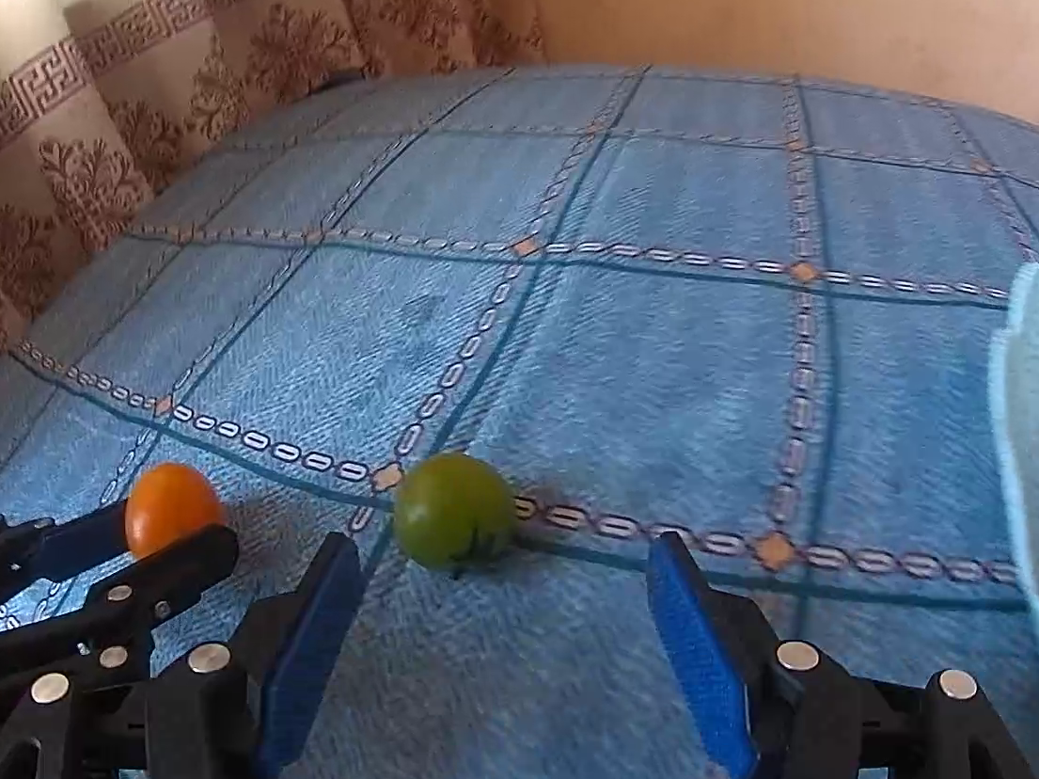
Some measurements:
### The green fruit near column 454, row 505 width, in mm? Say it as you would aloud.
Thirty-four millimetres.

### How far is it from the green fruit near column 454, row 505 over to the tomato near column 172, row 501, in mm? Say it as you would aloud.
Ninety-three millimetres.

